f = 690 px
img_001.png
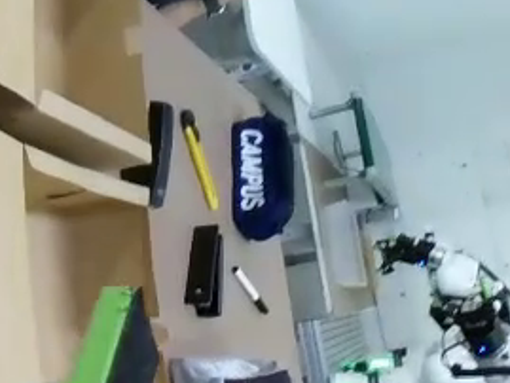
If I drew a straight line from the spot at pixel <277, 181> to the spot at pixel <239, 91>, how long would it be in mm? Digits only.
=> 187
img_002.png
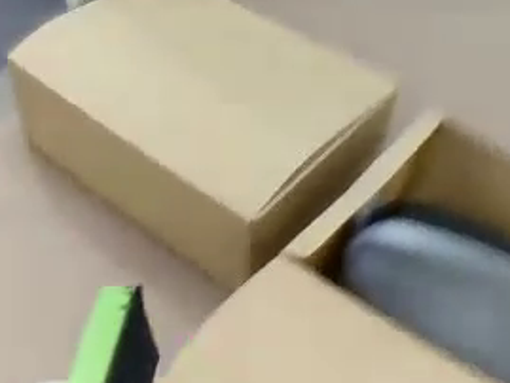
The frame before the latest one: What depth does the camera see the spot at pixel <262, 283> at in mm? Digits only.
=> 1141
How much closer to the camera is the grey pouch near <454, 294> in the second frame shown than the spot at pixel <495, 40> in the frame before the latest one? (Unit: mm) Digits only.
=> 3408
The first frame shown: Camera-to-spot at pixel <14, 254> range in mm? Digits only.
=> 379
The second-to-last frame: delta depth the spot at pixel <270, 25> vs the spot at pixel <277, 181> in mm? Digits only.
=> 488
